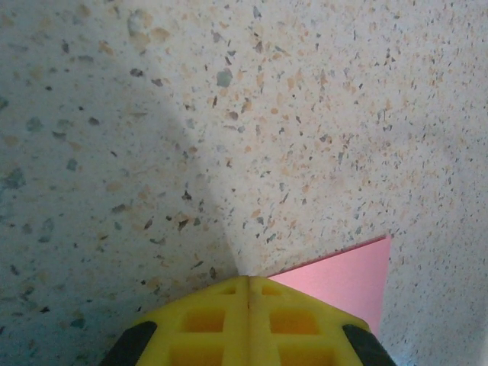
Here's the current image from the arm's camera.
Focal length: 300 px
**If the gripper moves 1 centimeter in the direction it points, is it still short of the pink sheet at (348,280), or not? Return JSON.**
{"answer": true}

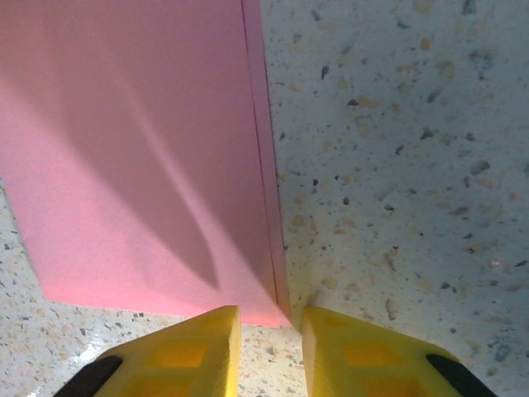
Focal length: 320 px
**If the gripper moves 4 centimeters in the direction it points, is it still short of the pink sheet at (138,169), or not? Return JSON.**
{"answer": false}

